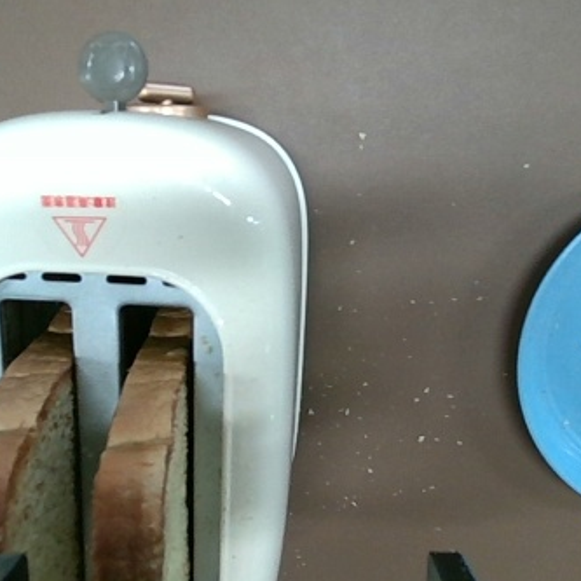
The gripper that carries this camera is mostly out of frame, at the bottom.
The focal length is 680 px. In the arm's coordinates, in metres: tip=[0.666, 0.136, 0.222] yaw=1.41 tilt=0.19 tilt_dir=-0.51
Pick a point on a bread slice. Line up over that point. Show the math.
Bread slice: pixel (140, 508)
Where the gripper would land: (255, 440)
Error right in the picture ≈ -0.024 m
Error up in the picture ≈ 0.010 m (measured in the arm's xy plane; from this camera angle, the point appears below the landing spot)
Picture right, in the arm's axes = (cos(yaw), sin(yaw)) = (cos(1.41), sin(1.41)) = (0.160, 0.987)
Picture up, in the arm's axes = (-sin(yaw), cos(yaw)) = (-0.987, 0.160)
Move = error right × picture right + error up × picture up = -0.024 × (0.160, 0.987) + 0.010 × (-0.987, 0.160) = (-0.014, -0.022) m
Target = tip + move = (0.666, 0.136) + (-0.014, -0.022) = (0.652, 0.114) m
Length of the move = √((-0.014)² + (-0.022)²) = 0.026 m
Lined up to begin with (within 0.02 m)? 0.026 ≥ 0.02, so no
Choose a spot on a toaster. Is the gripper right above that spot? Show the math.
Toaster: pixel (124, 208)
Where the gripper would land: (255, 440)
Error right in the picture ≈ -0.039 m
Error up in the picture ≈ 0.080 m
Picture right, in the arm's axes = (cos(yaw), sin(yaw)) = (cos(1.41), sin(1.41)) = (0.160, 0.987)
Picture up, in the arm's axes = (-sin(yaw), cos(yaw)) = (-0.987, 0.160)
Move = error right × picture right + error up × picture up = -0.039 × (0.160, 0.987) + 0.080 × (-0.987, 0.160) = (-0.085, -0.026) m
Target = tip + move = (0.666, 0.136) + (-0.085, -0.026) = (0.581, 0.110) m
Length of the move = √((-0.085)² + (-0.026)²) = 0.089 m
Lined up (within 0.02 m)? 0.089 ≥ 0.02, so no
